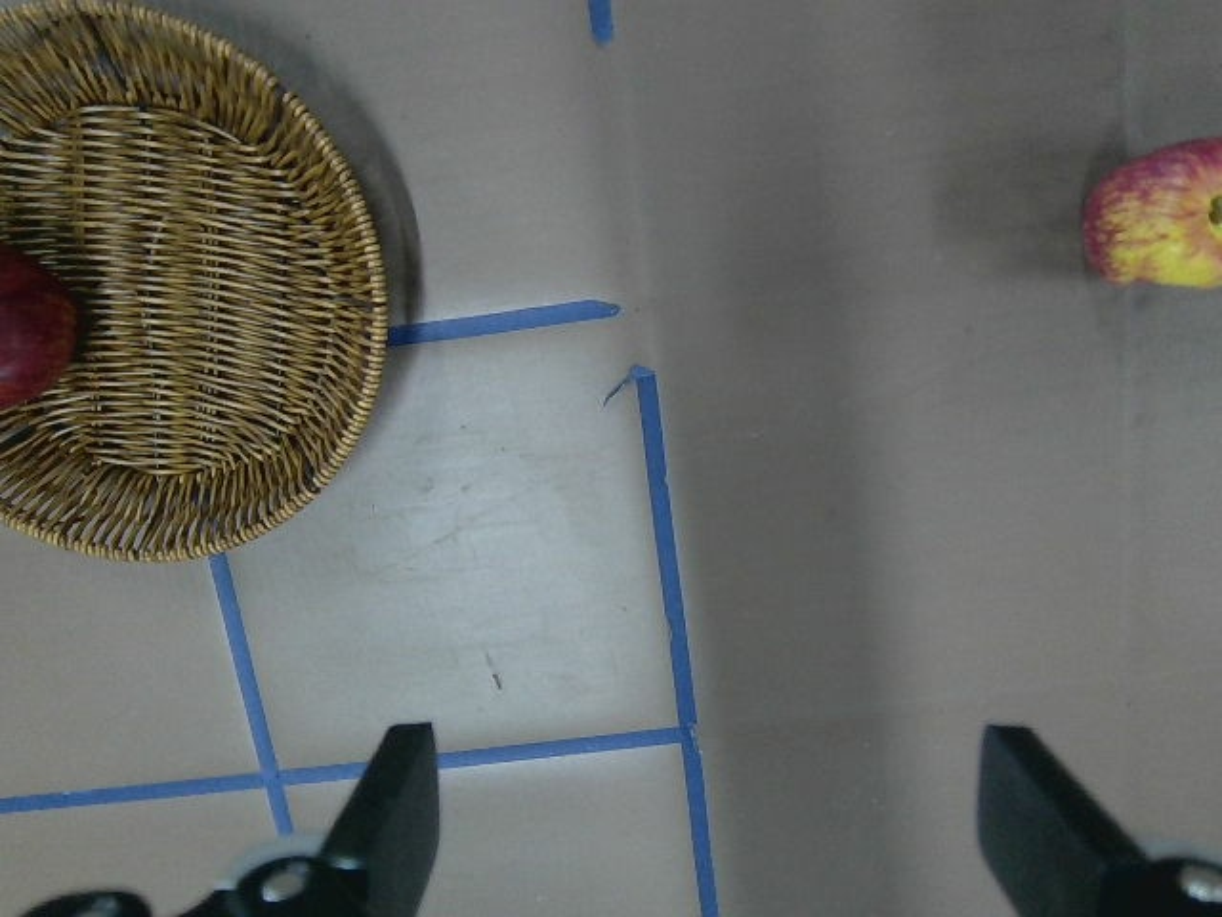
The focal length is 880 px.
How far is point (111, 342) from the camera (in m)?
0.432
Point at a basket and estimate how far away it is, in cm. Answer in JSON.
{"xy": [201, 218], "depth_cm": 41.7}
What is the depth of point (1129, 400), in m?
0.440
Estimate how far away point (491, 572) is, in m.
0.466
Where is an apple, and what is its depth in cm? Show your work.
Location: (1152, 218)
Edges: (1152, 153), (1152, 281)
Apparent span = 281 - 153 = 128 px
Real span ~ 5.3 cm
Depth = focal length * real span / apparent span = 880 * 5.3 / 128 = 36.4 cm
